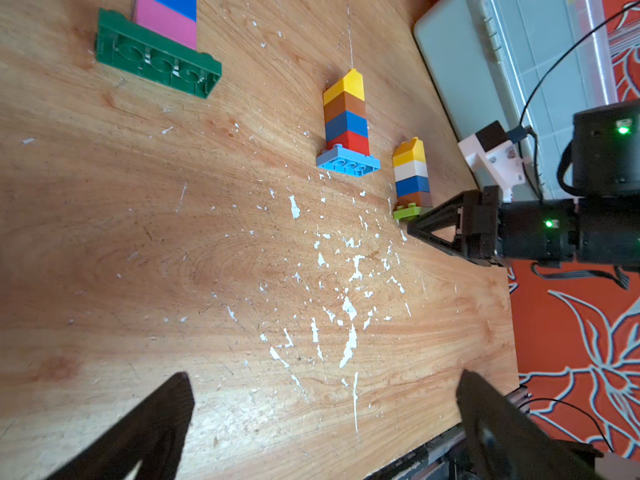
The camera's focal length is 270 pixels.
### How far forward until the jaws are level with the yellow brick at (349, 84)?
The yellow brick at (349, 84) lies ahead of the gripper tips, along the gripper axis, by 9.6 in.

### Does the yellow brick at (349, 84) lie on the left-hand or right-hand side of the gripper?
With the gripper as reference, the yellow brick at (349, 84) sits to the right.

